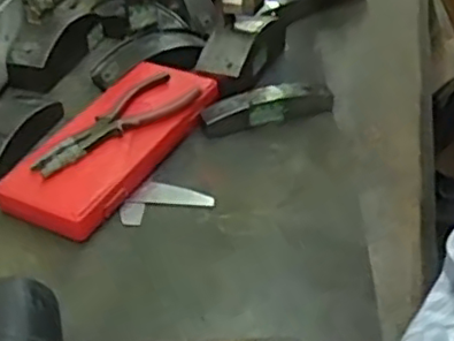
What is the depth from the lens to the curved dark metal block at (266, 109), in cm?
72.7
